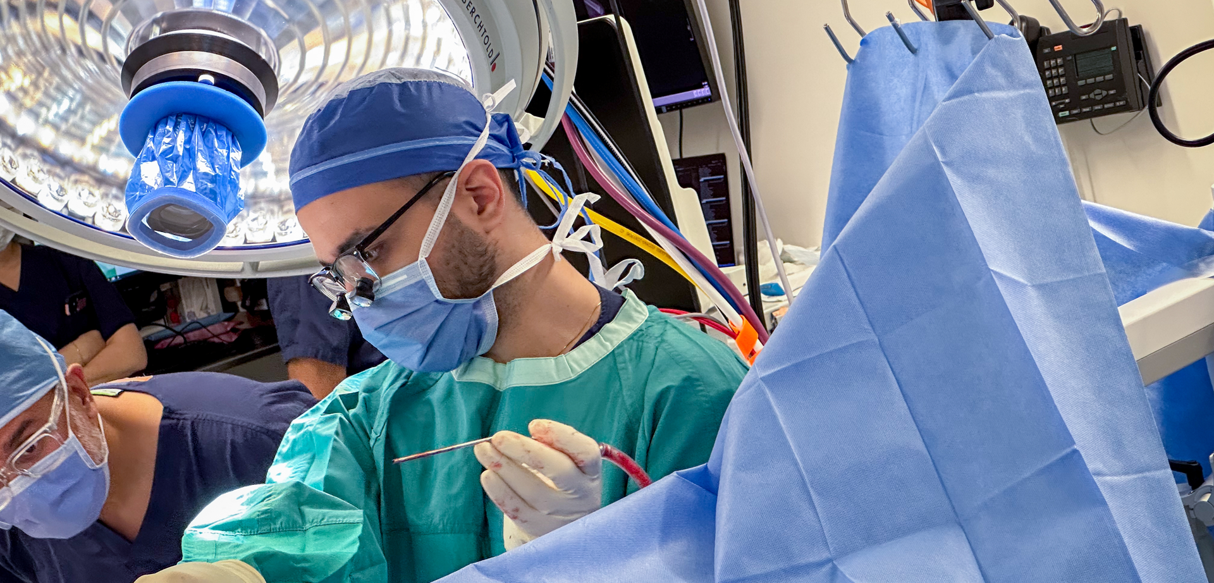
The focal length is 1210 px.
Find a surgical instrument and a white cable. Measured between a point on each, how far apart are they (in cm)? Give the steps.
Surgical instrument: at (604, 452), depth: about 113.6 cm
White cable: at (678, 254), depth: about 151.4 cm
Difference in the image plane: about 21.8 cm
Depth difference = 151.4 - 113.6 = 37.8 cm
Distance = sqrt(difference in the image plane^2 + depth difference^2) = sqrt(21.8^2 + 37.8^2) = 43.6 cm
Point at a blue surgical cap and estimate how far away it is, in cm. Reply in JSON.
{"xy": [394, 134], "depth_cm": 135.3}
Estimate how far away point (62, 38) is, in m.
1.006
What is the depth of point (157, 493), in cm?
185.5
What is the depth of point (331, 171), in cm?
131.7
